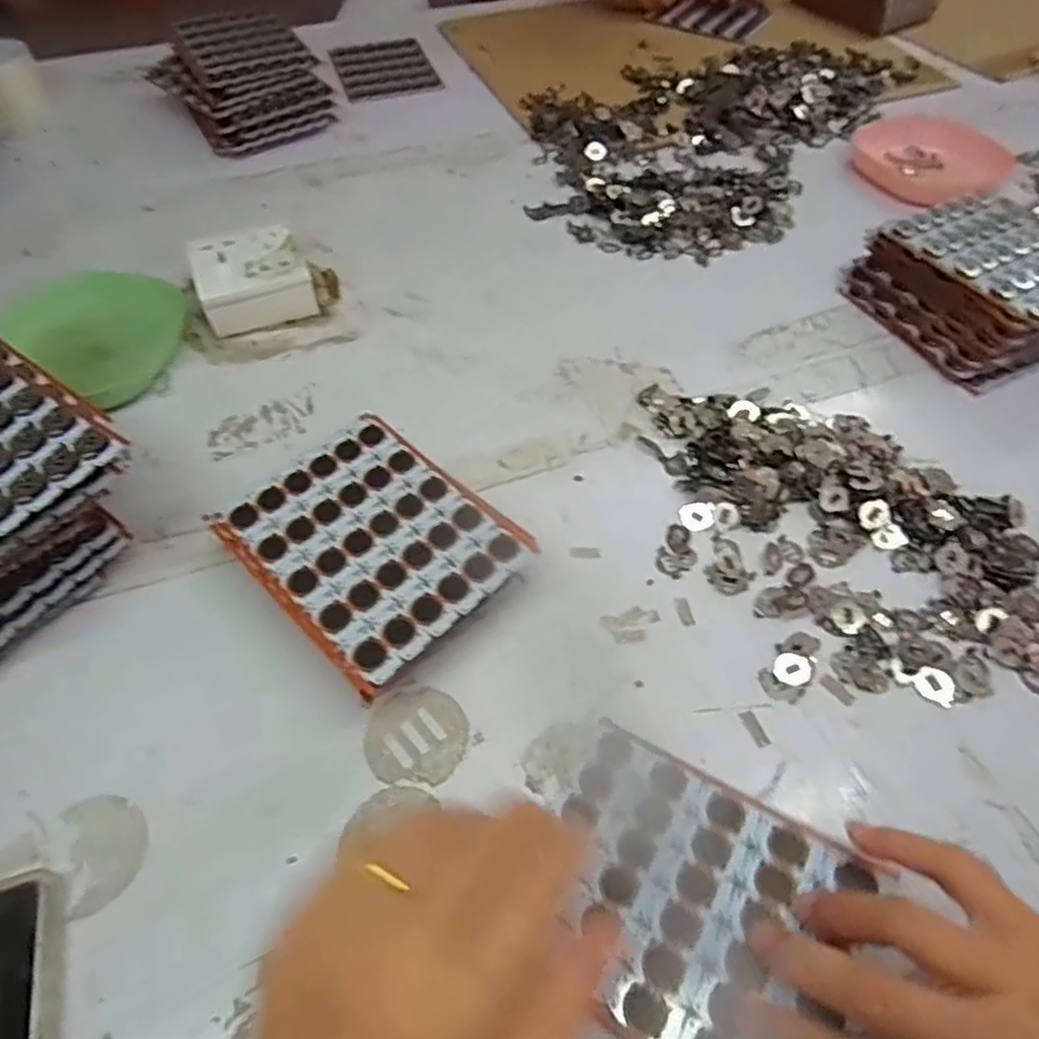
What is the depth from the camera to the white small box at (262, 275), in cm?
56.3
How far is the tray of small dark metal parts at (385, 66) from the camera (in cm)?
84.1
